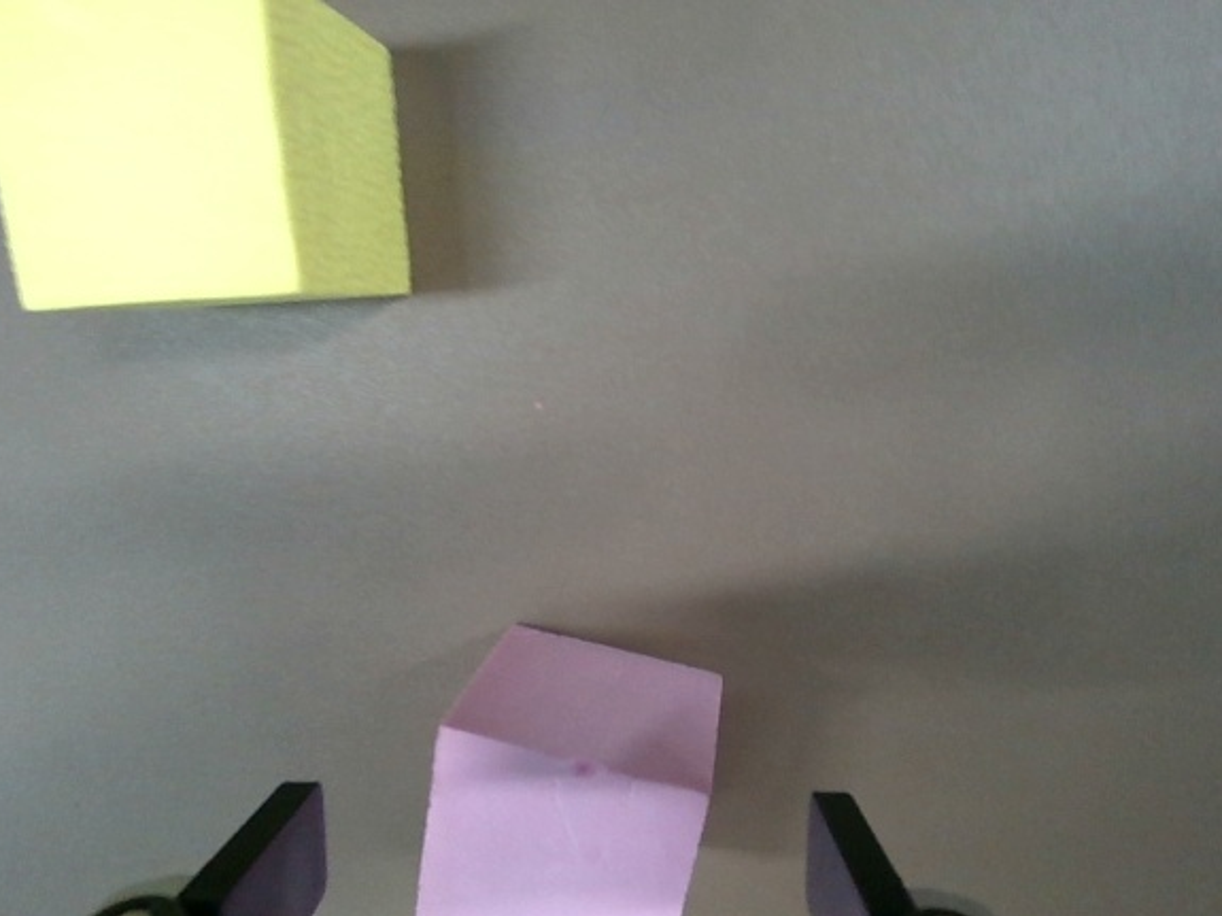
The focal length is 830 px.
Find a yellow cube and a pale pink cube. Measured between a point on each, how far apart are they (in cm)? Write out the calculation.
Yellow cube: pixel (188, 151), depth ≈ 15.6 cm
Pale pink cube: pixel (570, 829), depth ≈ 18.3 cm
Offset in the image plane ≈ 15.7 cm
Depth offset = 18.3 − 15.6 = 2.7 cm
Distance = √(offset in the image plane² + depth offset²) = √(15.7² + 2.7²) = 15.9 cm
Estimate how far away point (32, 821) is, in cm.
28.5
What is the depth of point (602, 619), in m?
0.235
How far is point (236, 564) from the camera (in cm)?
24.7
